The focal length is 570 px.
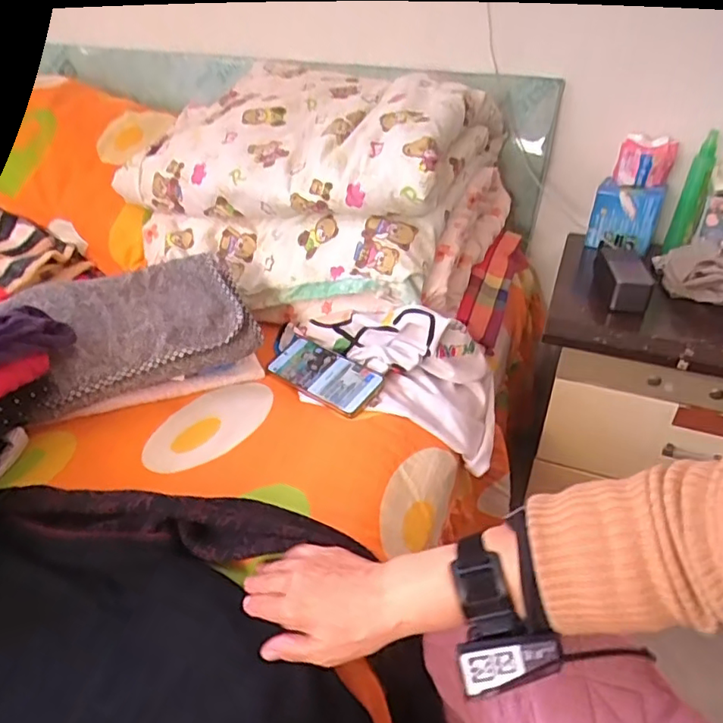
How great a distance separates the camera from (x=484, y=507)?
0.977 m

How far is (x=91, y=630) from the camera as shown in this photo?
0.467 meters

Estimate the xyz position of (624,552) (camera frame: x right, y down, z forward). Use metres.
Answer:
(0.160, 0.116, 0.349)

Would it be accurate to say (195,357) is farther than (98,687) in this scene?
Yes

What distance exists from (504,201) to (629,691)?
89.6cm

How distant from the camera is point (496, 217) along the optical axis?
3.641 feet

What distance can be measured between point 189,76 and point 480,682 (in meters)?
1.302

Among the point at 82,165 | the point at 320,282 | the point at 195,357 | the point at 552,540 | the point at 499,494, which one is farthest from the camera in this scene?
the point at 82,165

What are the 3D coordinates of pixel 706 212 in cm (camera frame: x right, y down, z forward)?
(64.9, -28.0, 107.8)

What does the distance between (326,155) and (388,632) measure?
2.056 ft

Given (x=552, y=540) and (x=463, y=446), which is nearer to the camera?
(x=552, y=540)

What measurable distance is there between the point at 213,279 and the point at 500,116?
0.632 metres

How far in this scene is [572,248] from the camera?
48.76 inches

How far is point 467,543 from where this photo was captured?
415 mm

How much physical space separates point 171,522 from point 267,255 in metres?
0.483

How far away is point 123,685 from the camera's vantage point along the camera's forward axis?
0.426 m

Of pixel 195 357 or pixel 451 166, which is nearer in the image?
pixel 195 357

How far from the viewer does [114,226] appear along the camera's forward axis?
102.3 centimetres

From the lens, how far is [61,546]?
1.691 ft

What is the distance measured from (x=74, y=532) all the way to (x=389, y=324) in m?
0.452

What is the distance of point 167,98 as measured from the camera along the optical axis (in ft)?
4.293

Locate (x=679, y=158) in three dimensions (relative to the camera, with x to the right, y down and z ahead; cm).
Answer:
(62.5, -39.9, 112.8)

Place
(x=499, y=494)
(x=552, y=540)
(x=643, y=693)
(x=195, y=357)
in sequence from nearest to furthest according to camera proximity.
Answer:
(x=552, y=540)
(x=643, y=693)
(x=195, y=357)
(x=499, y=494)
